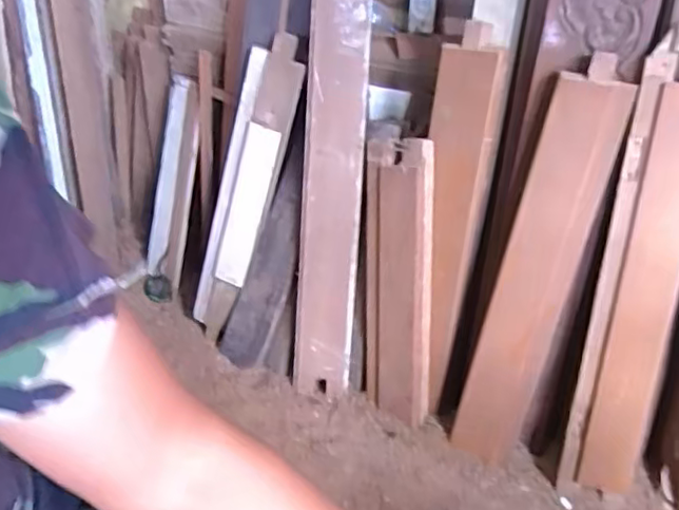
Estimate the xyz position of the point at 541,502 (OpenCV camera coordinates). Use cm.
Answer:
(42.0, 51.4, 135.4)

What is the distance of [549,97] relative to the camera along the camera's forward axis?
1.240 m

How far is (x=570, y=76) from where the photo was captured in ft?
3.935

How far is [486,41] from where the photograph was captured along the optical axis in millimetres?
1381

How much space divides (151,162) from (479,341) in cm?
113.8

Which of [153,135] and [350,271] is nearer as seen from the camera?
[350,271]

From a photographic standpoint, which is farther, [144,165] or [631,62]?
[144,165]

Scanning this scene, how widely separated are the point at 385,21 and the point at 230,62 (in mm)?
406

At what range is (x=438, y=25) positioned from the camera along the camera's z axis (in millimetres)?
1591

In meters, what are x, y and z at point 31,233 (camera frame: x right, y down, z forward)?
(-0.137, -0.009, 0.293)

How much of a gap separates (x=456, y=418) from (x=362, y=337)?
28.8 cm

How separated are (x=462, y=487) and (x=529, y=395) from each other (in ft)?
0.827

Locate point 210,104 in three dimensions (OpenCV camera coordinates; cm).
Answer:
(-33.2, -38.6, 170.3)

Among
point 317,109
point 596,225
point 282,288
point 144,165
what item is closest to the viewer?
point 596,225

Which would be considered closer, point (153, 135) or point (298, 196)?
point (298, 196)

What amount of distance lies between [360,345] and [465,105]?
0.601 meters

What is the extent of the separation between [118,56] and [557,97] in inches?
52.53

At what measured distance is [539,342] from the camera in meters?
1.382

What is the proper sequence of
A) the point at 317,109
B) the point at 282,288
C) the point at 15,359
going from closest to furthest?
the point at 15,359, the point at 317,109, the point at 282,288

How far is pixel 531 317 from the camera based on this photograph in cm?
138.6

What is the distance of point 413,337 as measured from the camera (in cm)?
147.7

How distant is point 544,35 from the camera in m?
1.245

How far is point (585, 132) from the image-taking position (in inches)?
48.02
